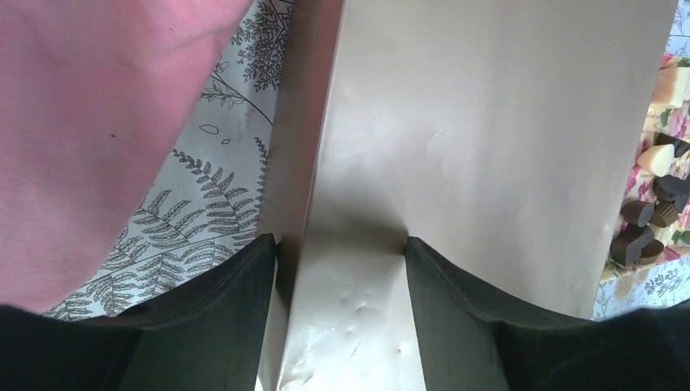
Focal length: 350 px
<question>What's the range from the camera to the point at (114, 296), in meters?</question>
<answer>0.16</answer>
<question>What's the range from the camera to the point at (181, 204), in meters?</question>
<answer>0.17</answer>
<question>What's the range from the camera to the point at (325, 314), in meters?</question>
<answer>0.14</answer>
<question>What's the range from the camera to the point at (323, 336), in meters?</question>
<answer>0.14</answer>
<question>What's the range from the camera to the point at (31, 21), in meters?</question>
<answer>0.09</answer>
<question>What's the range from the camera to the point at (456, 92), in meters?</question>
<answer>0.15</answer>
